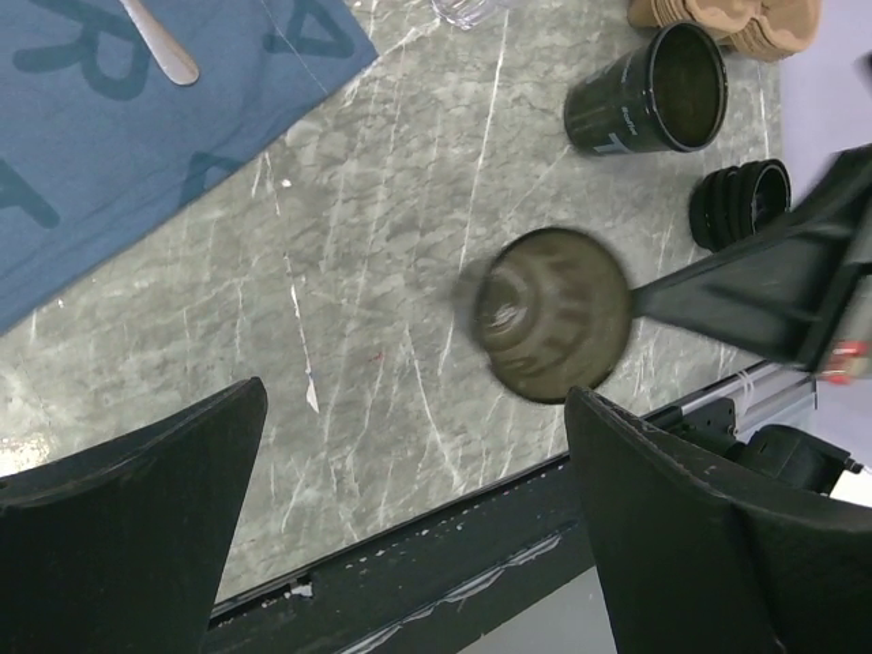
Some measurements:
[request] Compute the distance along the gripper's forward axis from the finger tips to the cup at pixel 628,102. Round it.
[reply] 29 centimeters
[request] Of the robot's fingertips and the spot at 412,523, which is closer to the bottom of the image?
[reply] the spot at 412,523
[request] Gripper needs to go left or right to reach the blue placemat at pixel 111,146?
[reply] left
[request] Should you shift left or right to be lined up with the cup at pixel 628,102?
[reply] right
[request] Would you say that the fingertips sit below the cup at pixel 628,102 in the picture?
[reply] yes
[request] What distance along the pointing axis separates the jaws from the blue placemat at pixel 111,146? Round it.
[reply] 17 centimeters
